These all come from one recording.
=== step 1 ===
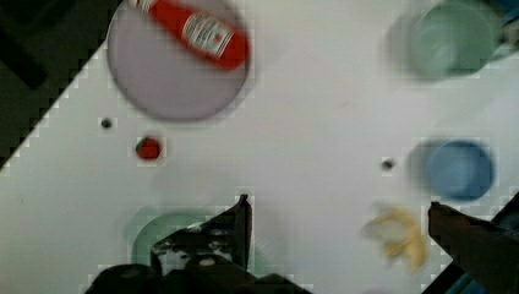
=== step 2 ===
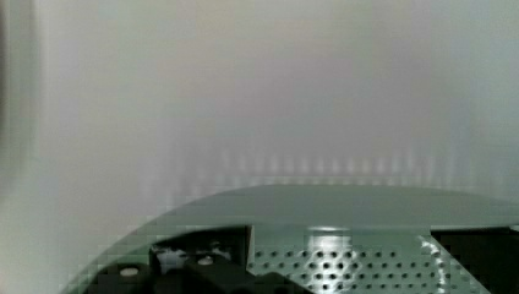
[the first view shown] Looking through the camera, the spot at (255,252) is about 60.5 centimeters away.
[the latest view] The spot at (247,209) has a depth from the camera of 18.8 centimeters.
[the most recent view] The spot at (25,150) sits 19.1 centimeters from the camera.
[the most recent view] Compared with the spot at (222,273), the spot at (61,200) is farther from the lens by 9.7 centimeters.
